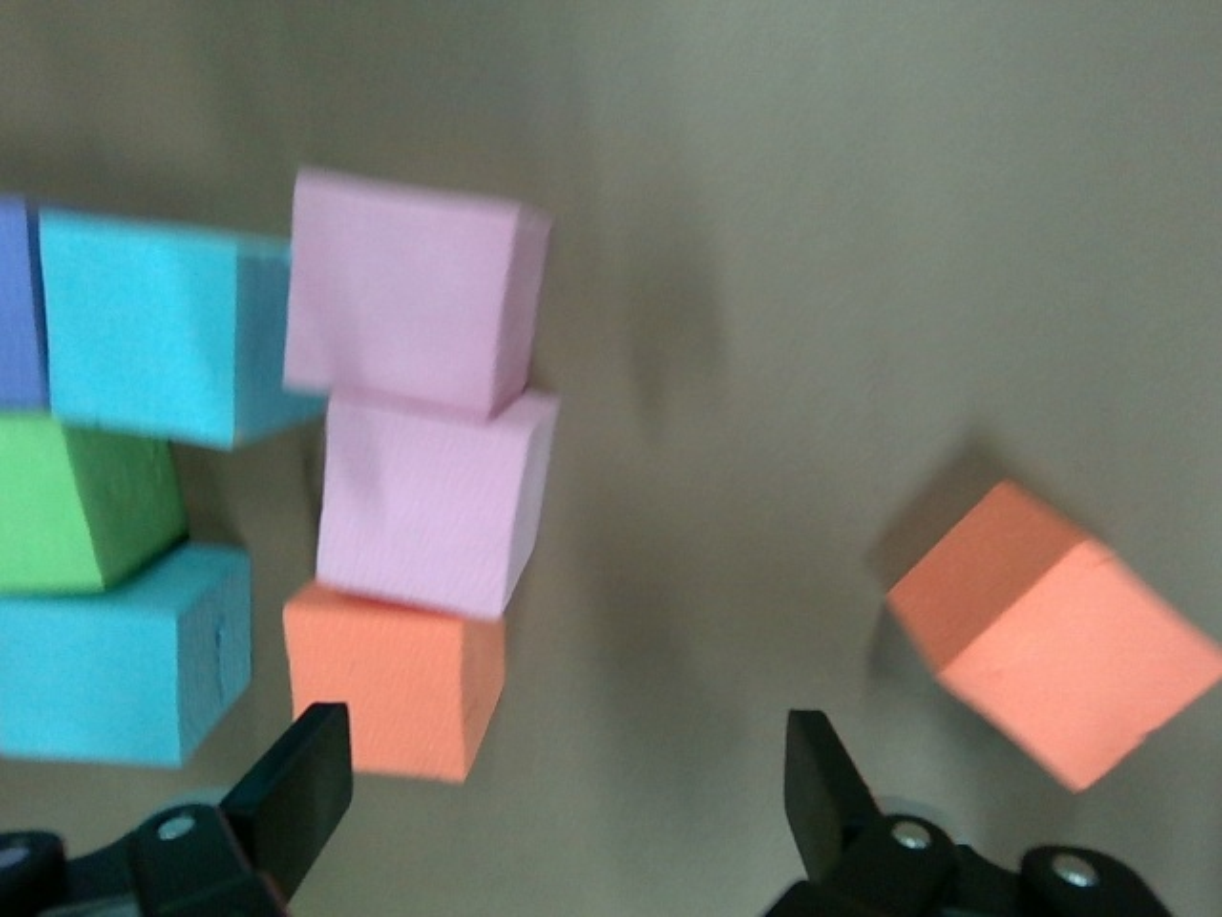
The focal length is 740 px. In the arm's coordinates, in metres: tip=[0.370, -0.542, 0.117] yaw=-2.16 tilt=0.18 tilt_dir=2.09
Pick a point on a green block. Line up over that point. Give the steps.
Green block: pixel (90, 501)
Spot straight below the gripper: (616, 547)
Error right in the picture ≈ -0.165 m
Error up in the picture ≈ 0.036 m
Picture right, in the arm's axes = (cos(yaw), sin(yaw)) = (cos(-2.16), sin(-2.16)) = (-0.556, -0.831)
Picture up, in the arm's axes = (-sin(yaw), cos(yaw)) = (0.831, -0.556)
Move = error right × picture right + error up × picture up = -0.165 × (-0.556, -0.831) + 0.036 × (0.831, -0.556) = (0.122, 0.117) m
New position = tip + move = (0.370, -0.542) + (0.122, 0.117) = (0.492, -0.425) m
Distance to move = √(0.122² + 0.117²) = 0.169 m
Lined up before the move (within 0.02 m)? 0.169 ≥ 0.02, so no
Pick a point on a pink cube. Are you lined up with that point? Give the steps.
Pink cube: pixel (413, 291)
Spot straight below the gripper: (616, 547)
Error right in the picture ≈ -0.050 m
Error up in the picture ≈ 0.099 m
Picture right, in the arm's axes = (cos(yaw), sin(yaw)) = (cos(-2.16), sin(-2.16)) = (-0.556, -0.831)
Picture up, in the arm's axes = (-sin(yaw), cos(yaw)) = (0.831, -0.556)
Move = error right × picture right + error up × picture up = -0.050 × (-0.556, -0.831) + 0.099 × (0.831, -0.556) = (0.110, -0.013) m
New position = tip + move = (0.370, -0.542) + (0.110, -0.013) = (0.480, -0.555) m
Distance to move = √(0.110² + (-0.013)²) = 0.111 m
Lined up (within 0.02 m)? 0.111 ≥ 0.02, so no
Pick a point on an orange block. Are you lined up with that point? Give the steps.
Orange block: pixel (1033, 625)
Spot straight below the gripper: (616, 547)
Error right in the picture ≈ 0.129 m
Error up in the picture ≈ 0.000 m
Picture right, in the arm's axes = (cos(yaw), sin(yaw)) = (cos(-2.16), sin(-2.16)) = (-0.556, -0.831)
Picture up, in the arm's axes = (-sin(yaw), cos(yaw)) = (0.831, -0.556)
Move = error right × picture right + error up × picture up = 0.129 × (-0.556, -0.831) + 0.000 × (0.831, -0.556) = (-0.072, -0.107) m
New position = tip + move = (0.370, -0.542) + (-0.072, -0.107) = (0.298, -0.649) m
Distance to move = √((-0.072)² + (-0.107)²) = 0.129 m
Lined up (within 0.02 m)? 0.129 ≥ 0.02, so no
